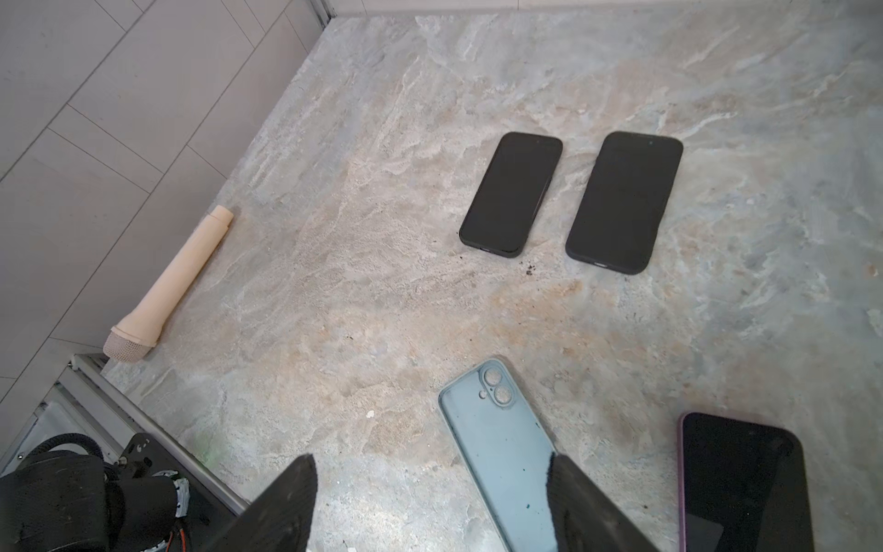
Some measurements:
For the fingertips, which is closer: the purple phone at pixel (746, 482) or the case at pixel (502, 458)? Answer in a sentence. -> Of the purple phone at pixel (746, 482) and the case at pixel (502, 458), the manipulator's fingertips sit nearer to the case.
